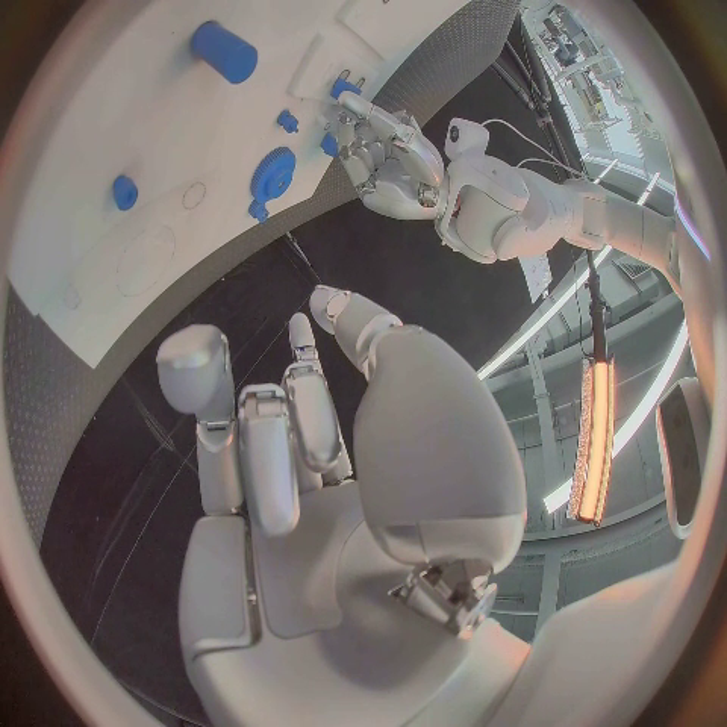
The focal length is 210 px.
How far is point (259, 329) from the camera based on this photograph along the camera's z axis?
0.786 meters

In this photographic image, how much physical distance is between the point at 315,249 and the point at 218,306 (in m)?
0.451

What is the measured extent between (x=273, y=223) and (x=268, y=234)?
22 millimetres

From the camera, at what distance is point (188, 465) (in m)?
0.568

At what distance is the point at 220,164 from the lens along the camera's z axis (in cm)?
12.2

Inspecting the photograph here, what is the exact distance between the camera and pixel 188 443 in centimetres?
58.1

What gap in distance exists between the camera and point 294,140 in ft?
0.575

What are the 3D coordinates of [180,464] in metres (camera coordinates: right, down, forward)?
(-0.638, 0.295, 0.549)

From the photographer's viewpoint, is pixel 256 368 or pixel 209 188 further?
pixel 256 368

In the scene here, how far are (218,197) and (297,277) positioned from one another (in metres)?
0.781

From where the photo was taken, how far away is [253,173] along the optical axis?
0.556ft

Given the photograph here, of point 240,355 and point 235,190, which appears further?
point 240,355

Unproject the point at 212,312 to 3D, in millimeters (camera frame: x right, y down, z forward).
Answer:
(-550, -154, 664)

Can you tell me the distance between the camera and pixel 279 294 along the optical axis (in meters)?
0.846

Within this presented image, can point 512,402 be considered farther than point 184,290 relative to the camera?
Yes

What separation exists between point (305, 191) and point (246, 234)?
0.126 metres

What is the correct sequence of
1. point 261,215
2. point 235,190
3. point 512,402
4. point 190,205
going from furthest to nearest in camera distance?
point 512,402
point 261,215
point 235,190
point 190,205

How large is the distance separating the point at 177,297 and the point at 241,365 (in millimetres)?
576

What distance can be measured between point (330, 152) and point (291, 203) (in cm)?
10.9

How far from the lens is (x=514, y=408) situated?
7.375 feet

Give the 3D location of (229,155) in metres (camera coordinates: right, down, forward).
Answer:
(-0.111, -0.145, 0.123)

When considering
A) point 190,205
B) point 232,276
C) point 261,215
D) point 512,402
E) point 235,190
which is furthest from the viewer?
point 512,402

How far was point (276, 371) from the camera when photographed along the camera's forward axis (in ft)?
2.661
